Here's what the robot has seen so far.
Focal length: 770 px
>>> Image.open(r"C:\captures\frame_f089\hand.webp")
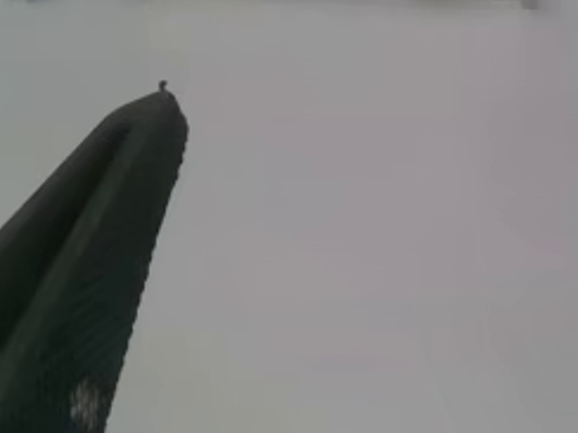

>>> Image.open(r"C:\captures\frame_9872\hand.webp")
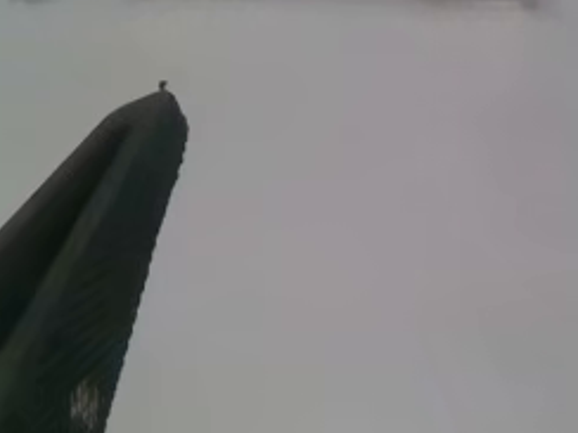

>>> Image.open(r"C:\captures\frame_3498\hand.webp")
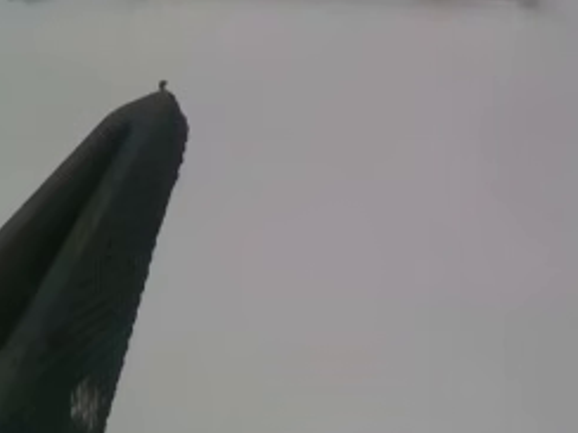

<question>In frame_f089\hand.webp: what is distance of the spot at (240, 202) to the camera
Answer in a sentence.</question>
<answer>Its depth is about 33.2 cm.</answer>
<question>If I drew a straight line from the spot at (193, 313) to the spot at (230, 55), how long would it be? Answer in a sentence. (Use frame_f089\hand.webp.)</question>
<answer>They're about 17.0 cm apart.</answer>
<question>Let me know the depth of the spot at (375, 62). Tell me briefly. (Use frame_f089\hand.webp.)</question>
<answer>About 40.0 cm.</answer>
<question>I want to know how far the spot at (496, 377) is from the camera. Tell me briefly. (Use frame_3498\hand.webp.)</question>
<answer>Estimated at 25.9 cm.</answer>
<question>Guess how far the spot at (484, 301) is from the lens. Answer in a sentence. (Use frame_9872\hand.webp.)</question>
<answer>It's about 28.2 cm away.</answer>
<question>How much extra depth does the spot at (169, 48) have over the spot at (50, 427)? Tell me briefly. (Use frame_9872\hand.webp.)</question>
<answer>Estimated 33.7 cm.</answer>
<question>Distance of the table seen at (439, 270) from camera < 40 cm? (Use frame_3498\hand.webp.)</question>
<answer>yes</answer>
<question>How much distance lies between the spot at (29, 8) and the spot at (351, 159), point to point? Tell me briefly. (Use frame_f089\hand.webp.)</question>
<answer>About 23.1 cm apart.</answer>
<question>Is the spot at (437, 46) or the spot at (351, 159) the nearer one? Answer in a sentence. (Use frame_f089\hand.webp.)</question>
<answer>The spot at (351, 159) is in front.</answer>
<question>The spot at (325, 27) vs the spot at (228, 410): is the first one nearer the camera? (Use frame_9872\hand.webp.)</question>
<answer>no</answer>
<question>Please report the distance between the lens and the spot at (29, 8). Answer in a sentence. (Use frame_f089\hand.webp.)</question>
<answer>It's about 46.2 cm away.</answer>
